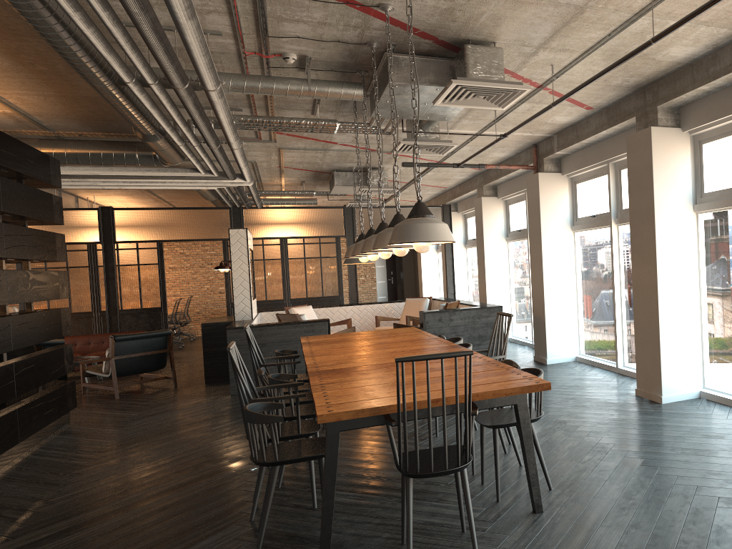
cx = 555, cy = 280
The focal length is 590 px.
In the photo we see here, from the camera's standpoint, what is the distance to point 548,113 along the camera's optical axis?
6.70m

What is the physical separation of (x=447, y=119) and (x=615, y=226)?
257cm

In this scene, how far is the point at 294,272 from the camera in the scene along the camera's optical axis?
40.5 feet

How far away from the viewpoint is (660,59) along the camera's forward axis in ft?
16.6

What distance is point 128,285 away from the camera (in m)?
11.2

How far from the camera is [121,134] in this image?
21.8 feet

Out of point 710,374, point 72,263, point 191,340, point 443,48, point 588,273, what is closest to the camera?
point 443,48

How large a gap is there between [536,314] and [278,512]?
17.3 ft

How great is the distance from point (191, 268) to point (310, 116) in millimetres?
10731

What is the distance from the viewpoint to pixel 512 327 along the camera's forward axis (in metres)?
11.1

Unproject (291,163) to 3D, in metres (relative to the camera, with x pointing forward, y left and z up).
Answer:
(8.93, 3.96, 1.76)

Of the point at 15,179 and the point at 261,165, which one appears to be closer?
the point at 15,179

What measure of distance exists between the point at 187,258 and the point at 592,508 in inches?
582

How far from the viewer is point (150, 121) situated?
524 cm

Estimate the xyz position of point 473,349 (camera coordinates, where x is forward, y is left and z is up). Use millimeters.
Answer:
(8491, 1154, -981)

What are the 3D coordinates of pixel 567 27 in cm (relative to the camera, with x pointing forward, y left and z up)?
(427, -8, 182)

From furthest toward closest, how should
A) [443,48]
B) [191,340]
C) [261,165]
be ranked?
[191,340]
[261,165]
[443,48]

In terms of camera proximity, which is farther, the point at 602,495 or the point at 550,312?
the point at 550,312

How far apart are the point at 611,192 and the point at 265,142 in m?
4.34

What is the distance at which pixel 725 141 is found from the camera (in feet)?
18.3

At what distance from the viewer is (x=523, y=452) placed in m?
3.36

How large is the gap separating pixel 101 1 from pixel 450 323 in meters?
5.95

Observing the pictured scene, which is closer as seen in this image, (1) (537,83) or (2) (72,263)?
(1) (537,83)
